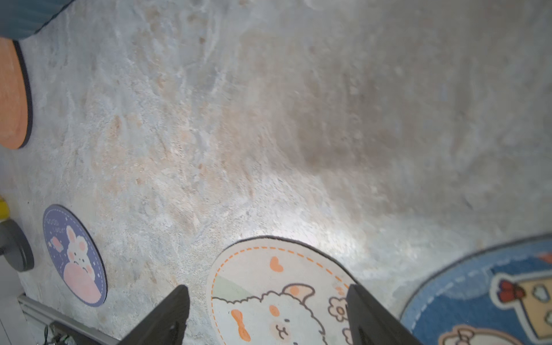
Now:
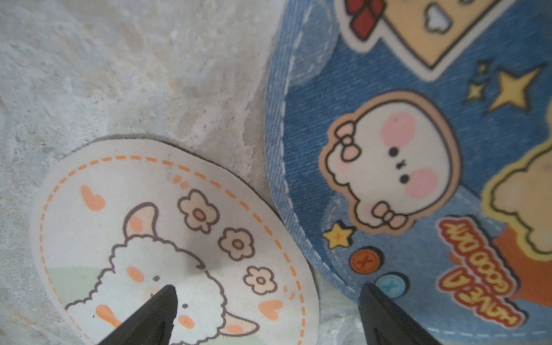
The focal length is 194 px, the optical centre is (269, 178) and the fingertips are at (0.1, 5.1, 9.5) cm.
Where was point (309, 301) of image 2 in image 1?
out of view
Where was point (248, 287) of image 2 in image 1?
out of view
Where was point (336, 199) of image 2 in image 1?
out of view
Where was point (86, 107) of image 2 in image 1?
[302, 225]
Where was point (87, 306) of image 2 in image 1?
[228, 305]
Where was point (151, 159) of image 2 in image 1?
[329, 271]
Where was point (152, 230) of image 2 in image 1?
[303, 299]
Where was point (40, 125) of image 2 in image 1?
[266, 215]
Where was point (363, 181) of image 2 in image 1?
out of view
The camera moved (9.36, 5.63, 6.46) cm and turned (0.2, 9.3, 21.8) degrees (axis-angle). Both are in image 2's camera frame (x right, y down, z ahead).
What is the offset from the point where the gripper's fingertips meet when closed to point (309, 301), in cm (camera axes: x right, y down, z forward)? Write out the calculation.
Same point in image 1: out of view, so can't triangulate
Depth by eye ≈ 9.7 cm
Right of the camera ≈ 2.0 cm
Down from the camera ≈ 5.7 cm
Offset = (right, down, depth) − fingertips = (2.0, 5.7, 9.7) − (0.1, 5.1, 9.5) = (1.9, 0.6, 0.2) cm
If I closed now, would that point be between the fingertips? yes
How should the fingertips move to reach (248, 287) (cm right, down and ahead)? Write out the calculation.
Same point in image 1: out of view, so can't triangulate
Depth by eye ≈ 10.0 cm
Right of the camera ≈ -1.1 cm
Down from the camera ≈ 5.2 cm
Offset = (right, down, depth) − fingertips = (-1.1, 5.2, 10.0) − (0.1, 5.1, 9.5) = (-1.2, 0.1, 0.5) cm
If I closed now, would that point be between the fingertips? yes
